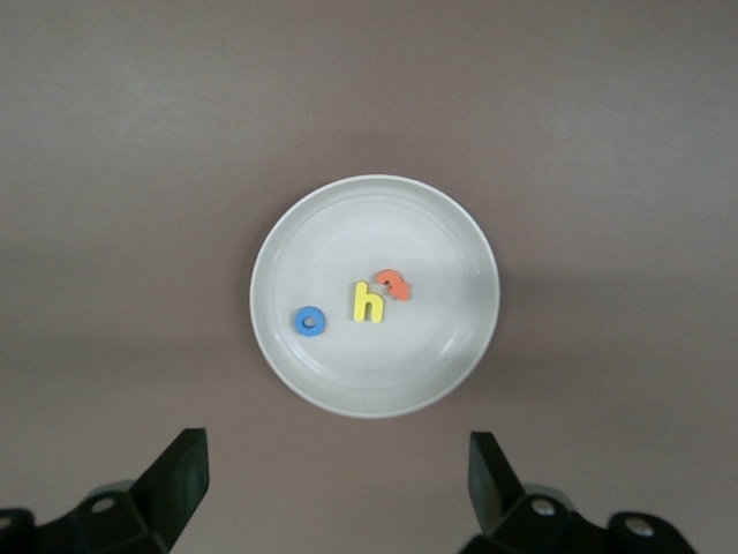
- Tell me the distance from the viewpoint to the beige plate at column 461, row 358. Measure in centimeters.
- About 37.8 cm.
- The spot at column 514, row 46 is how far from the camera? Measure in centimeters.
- About 34.5 cm.
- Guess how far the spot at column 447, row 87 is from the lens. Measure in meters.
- About 0.348 m.
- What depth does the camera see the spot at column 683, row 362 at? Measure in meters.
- About 0.411 m.
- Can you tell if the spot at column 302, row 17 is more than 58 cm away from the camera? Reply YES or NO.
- NO.
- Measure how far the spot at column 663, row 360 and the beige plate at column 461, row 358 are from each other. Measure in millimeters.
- About 196 mm.
